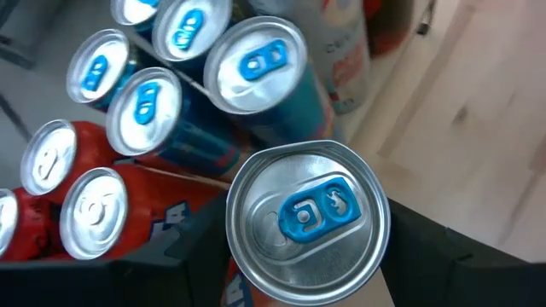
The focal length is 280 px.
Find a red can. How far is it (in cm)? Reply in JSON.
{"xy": [29, 221], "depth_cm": 19.4}
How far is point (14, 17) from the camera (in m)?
2.410
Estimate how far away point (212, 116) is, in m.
0.163
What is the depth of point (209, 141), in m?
0.166
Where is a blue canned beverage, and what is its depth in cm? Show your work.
Pixel: (108, 59)
Opposite edges: (71, 98), (130, 43)
Apparent span = sqrt((130 - 71)^2 + (98 - 43)^2) = 81 px
True span ≈ 5.2 cm
Distance = focal length * true span / apparent span = 280 * 5.2 / 81 = 18.0 cm
